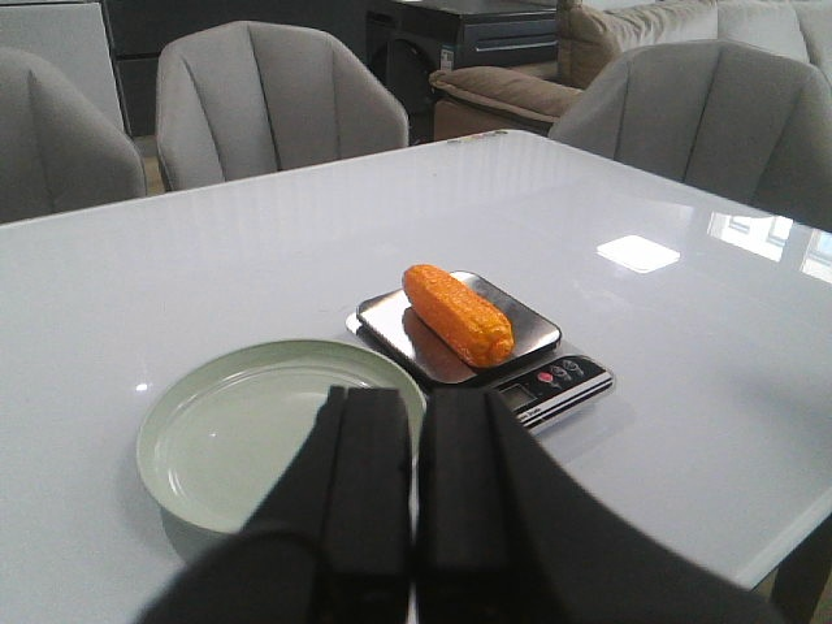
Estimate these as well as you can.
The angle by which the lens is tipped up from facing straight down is 58 deg.
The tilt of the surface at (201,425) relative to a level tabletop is 12 deg.
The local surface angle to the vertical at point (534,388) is 89 deg.
